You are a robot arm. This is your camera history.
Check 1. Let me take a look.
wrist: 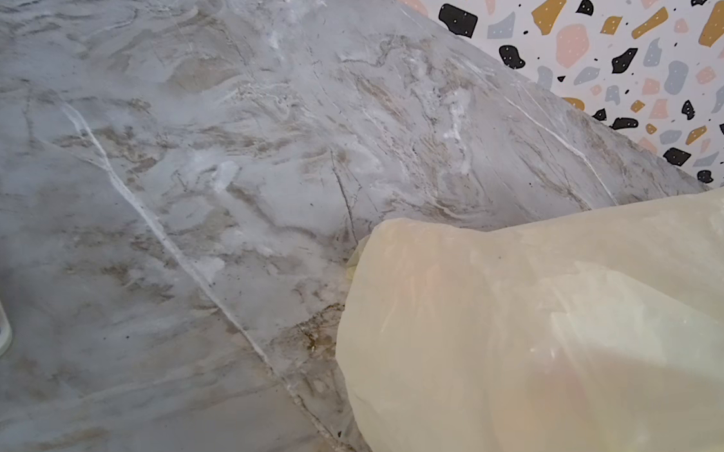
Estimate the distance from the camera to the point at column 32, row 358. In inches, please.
9.5
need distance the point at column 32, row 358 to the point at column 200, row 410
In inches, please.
3.2
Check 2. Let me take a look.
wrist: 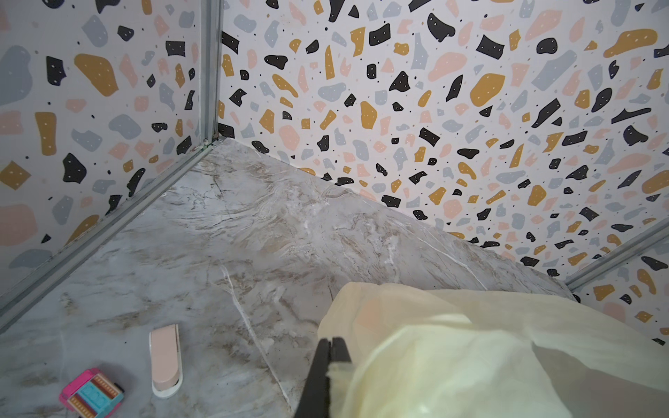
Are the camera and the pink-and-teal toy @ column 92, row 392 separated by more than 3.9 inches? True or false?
true
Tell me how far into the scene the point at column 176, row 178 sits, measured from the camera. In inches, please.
17.9
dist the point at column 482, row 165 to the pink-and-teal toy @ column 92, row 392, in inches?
30.1
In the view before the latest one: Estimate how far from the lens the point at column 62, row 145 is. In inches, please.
12.1
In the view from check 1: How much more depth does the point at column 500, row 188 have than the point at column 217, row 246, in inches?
6.4
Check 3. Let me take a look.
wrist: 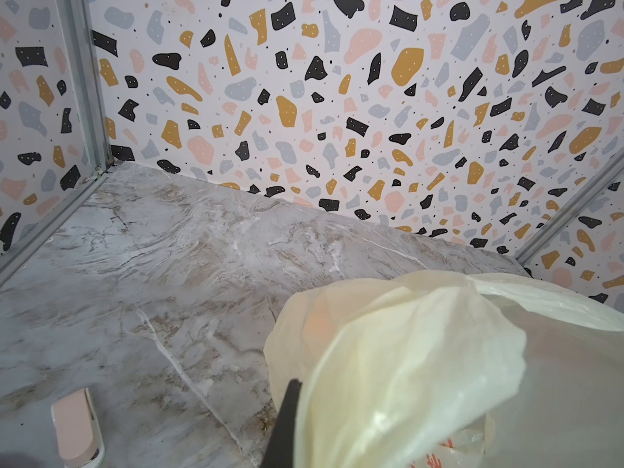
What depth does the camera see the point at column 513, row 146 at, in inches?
25.8
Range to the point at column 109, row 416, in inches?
9.8
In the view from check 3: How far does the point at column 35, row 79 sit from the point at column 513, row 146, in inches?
36.8
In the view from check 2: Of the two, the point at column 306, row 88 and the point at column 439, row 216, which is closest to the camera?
point at column 306, row 88
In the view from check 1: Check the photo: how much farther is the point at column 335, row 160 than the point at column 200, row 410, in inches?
5.5
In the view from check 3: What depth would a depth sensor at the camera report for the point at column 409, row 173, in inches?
26.5
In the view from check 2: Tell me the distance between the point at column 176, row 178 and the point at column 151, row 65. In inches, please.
7.0
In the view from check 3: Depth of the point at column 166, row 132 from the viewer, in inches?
21.7
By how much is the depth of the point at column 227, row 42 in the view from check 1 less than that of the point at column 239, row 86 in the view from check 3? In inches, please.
4.2
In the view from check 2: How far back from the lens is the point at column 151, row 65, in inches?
15.2
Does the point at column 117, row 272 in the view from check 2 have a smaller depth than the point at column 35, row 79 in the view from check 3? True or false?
true
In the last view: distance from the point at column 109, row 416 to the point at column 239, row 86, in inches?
20.5
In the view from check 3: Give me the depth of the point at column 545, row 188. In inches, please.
28.9
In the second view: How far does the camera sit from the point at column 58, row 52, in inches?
10.3
